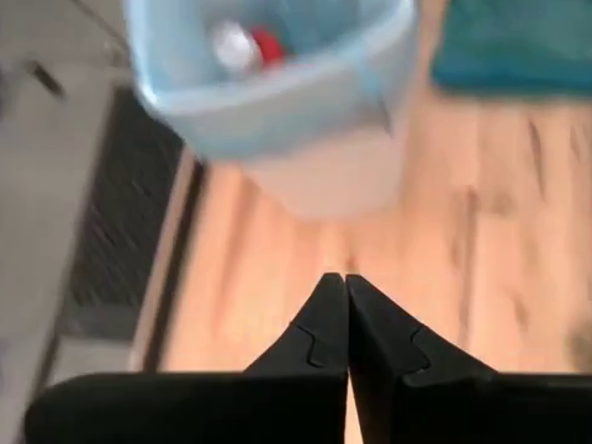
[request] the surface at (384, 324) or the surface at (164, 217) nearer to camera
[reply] surface at (384, 324)
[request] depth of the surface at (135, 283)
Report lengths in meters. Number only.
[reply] 0.785
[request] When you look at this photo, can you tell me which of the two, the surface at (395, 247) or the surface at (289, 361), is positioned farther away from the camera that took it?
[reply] surface at (395, 247)
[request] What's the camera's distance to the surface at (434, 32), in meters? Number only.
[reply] 0.551
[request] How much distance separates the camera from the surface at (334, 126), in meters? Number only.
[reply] 0.266
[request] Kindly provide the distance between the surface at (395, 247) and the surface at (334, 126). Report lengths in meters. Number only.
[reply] 0.243
